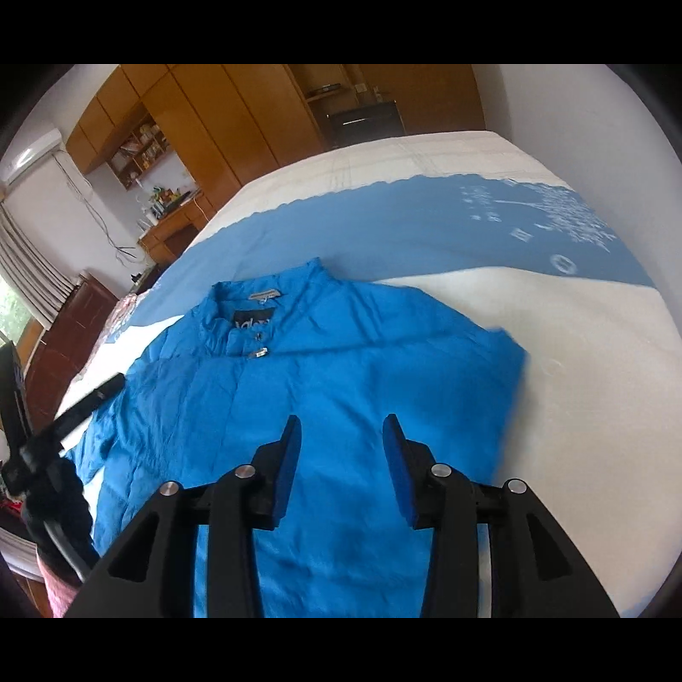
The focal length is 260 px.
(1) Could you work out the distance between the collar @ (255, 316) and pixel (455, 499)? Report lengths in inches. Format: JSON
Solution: {"answer_in": 11.0}
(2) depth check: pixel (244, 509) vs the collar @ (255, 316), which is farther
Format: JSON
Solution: {"answer": "collar @ (255, 316)"}
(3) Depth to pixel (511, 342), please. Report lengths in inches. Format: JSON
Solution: {"answer_in": 5.8}
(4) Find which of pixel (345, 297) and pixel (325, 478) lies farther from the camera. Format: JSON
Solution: {"answer": "pixel (345, 297)"}
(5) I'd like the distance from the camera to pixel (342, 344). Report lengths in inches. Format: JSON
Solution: {"answer_in": 8.7}
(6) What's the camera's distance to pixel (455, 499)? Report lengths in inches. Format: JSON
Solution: {"answer_in": 2.4}
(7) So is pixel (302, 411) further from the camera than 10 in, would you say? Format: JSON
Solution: {"answer": false}
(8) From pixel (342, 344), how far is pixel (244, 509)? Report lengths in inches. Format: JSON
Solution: {"answer_in": 6.7}
